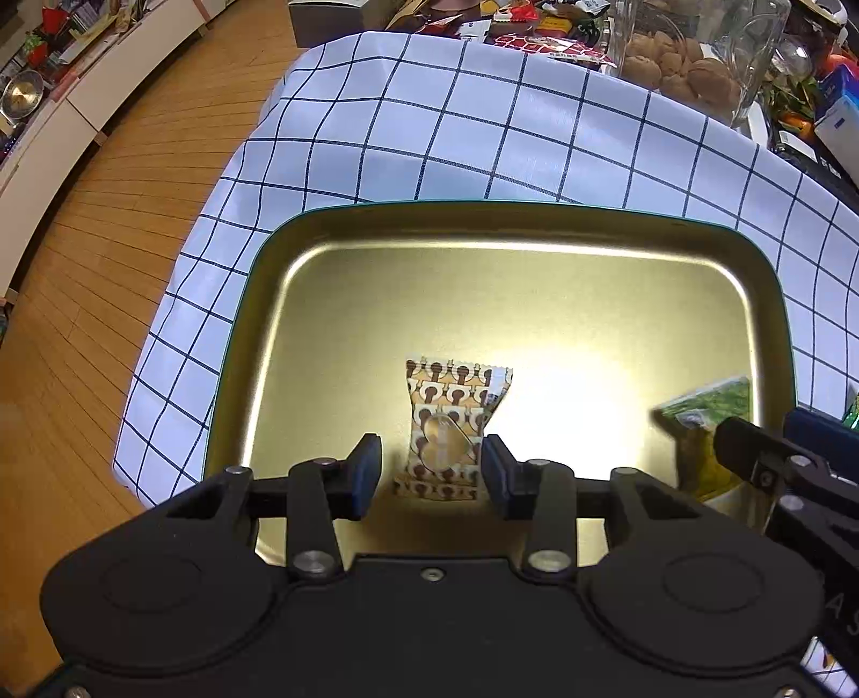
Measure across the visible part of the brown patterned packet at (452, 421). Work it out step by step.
Actual size: about 6.8 cm
Edge pixels: (445, 500), (459, 361)
Size in pixels = sqrt((459 - 445)^2 + (500 - 361)^2) = 140 px
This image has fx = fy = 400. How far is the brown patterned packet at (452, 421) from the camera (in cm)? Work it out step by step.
Depth = focal length * actual size / size in pixels = 400 * 6.8 / 140 = 19.4 cm
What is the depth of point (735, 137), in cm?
17.5
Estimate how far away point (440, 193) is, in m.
0.227
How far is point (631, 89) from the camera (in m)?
0.189
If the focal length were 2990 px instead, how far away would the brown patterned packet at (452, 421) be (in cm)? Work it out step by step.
Depth = focal length * actual size / size in pixels = 2990 * 6.8 / 140 = 145.2 cm
